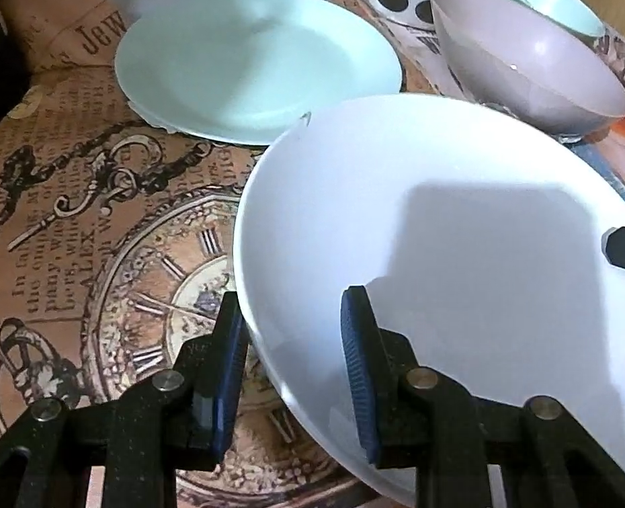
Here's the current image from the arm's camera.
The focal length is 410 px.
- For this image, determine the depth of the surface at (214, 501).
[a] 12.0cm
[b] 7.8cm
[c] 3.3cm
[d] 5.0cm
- [a]
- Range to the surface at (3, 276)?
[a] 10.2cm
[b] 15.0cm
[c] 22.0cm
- [b]
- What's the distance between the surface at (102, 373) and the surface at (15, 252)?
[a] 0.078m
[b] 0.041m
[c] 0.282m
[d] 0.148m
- [a]
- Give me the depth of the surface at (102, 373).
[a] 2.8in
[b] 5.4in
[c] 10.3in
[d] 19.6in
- [b]
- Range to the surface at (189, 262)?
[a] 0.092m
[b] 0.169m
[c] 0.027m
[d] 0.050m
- [b]
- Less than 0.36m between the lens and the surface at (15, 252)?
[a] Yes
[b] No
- [a]
